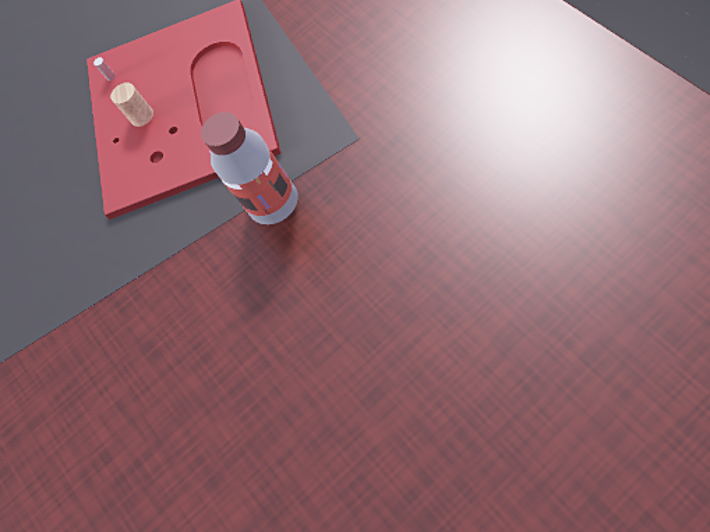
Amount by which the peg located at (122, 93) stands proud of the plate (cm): 3.6
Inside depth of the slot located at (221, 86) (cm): 0.6
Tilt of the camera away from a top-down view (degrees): 32
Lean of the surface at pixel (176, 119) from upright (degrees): 90
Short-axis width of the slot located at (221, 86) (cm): 5.2
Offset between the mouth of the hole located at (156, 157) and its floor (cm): 0.6
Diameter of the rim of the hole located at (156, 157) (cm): 1.3
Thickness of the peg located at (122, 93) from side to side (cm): 2.2
